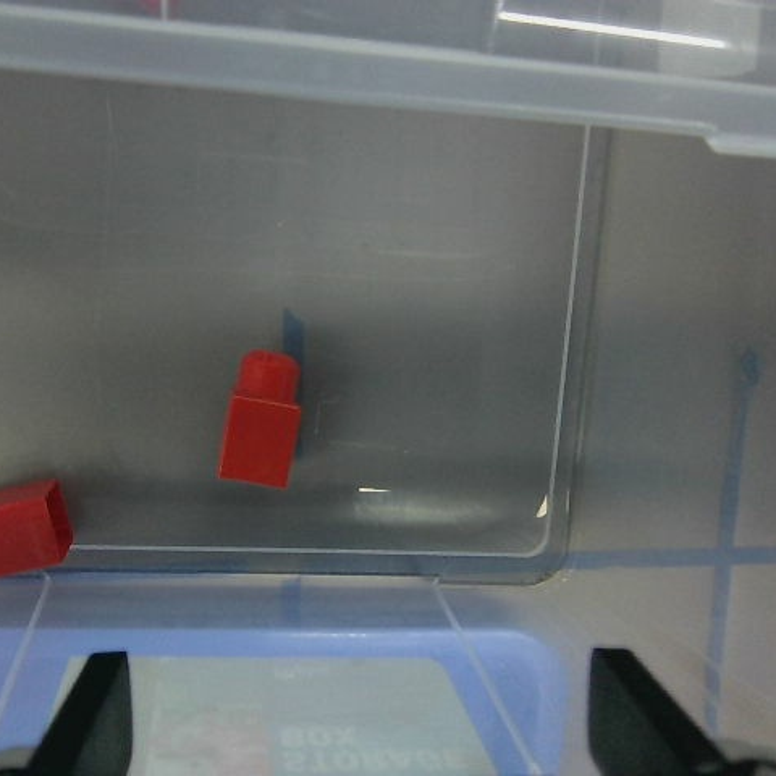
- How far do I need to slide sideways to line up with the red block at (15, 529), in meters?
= 0.136 to the left
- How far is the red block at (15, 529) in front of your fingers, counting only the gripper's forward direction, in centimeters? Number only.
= 15.7
